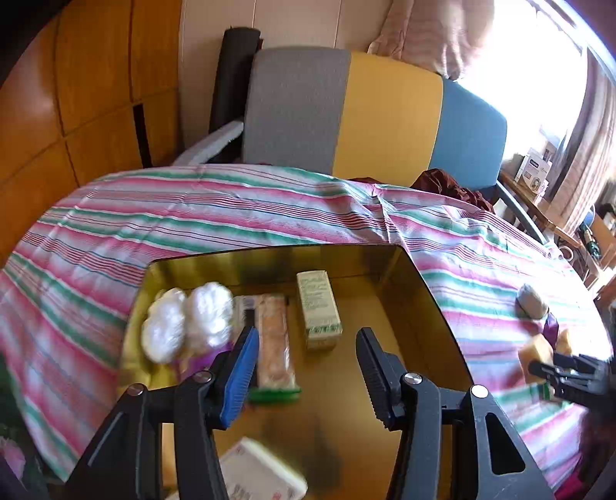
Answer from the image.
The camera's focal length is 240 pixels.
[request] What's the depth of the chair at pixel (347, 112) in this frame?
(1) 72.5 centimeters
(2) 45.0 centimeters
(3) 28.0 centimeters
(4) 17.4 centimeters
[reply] 1
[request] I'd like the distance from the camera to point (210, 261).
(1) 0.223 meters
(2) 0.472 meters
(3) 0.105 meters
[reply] 1
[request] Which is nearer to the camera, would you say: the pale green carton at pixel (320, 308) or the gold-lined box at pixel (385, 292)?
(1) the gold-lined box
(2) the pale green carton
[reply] 2
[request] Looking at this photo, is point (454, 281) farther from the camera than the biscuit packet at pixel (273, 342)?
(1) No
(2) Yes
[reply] 2
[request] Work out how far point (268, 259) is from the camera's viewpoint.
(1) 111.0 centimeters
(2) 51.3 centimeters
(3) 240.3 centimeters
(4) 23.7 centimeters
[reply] 4
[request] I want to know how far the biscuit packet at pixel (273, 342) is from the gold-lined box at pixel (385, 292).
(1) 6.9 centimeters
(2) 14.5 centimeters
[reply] 2
